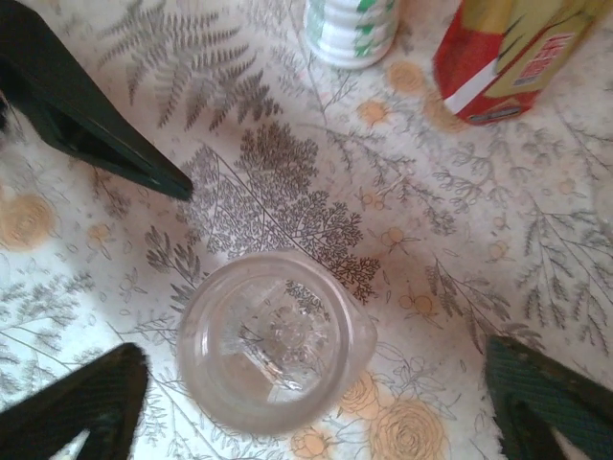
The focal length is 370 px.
**Does pixel (x=20, y=116) fall at a range of less than 0.62 metres from the camera?
A) Yes
B) No**
A) Yes

**What's the z-distance of pixel (x=292, y=346) from the camera?
A) 0.063 metres
B) 0.119 metres
C) 0.226 metres**
C) 0.226 metres

**Tell me how far it is between pixel (x=292, y=346) and pixel (x=371, y=278).
A) 0.065 metres
B) 0.041 metres**
A) 0.065 metres

**Now determine: pixel (x=18, y=361) or pixel (x=202, y=95), which is farther from the camera?
A) pixel (x=202, y=95)
B) pixel (x=18, y=361)**
A) pixel (x=202, y=95)

**If I'm looking through this camera, how far away is pixel (x=125, y=330)?
A) 0.459 metres
B) 0.229 metres**
B) 0.229 metres

**Depth reading at pixel (x=371, y=278)?
A) 0.439 metres
B) 0.238 metres**
B) 0.238 metres

